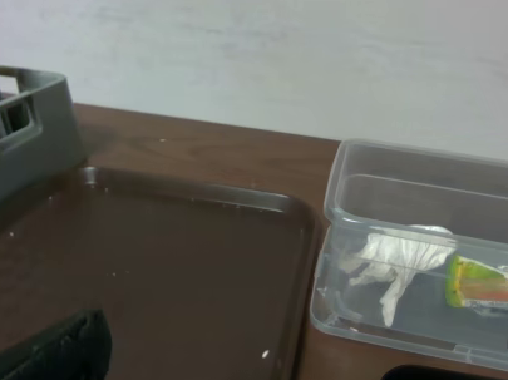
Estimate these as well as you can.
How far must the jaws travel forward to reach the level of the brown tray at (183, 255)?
23.6 cm
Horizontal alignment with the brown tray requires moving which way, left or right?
left
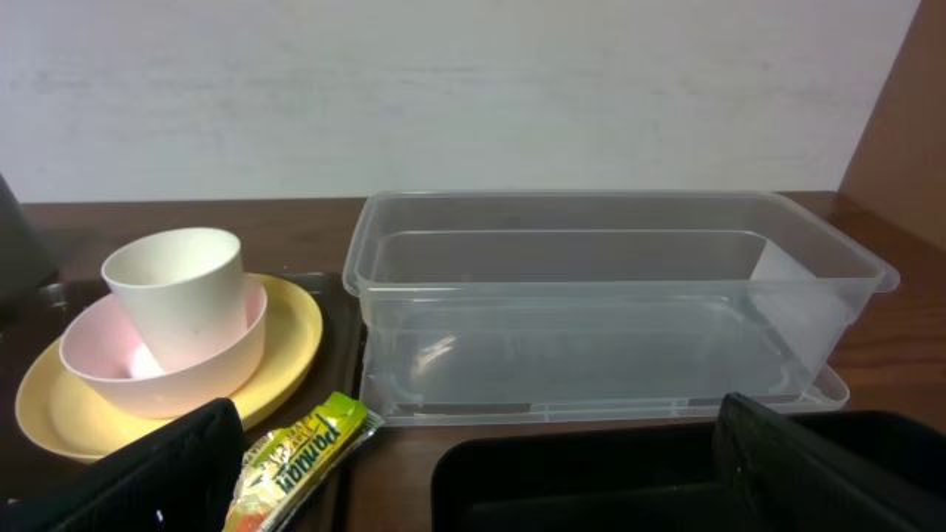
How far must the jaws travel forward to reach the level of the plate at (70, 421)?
14.8 cm
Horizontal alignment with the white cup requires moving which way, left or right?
left
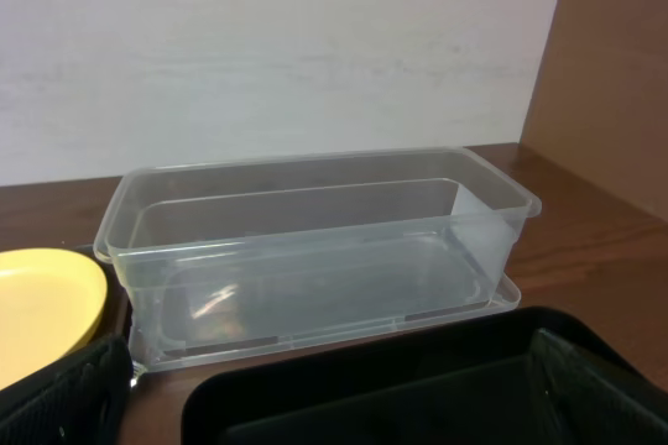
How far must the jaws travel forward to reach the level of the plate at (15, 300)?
20.5 cm
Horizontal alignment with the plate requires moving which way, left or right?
left
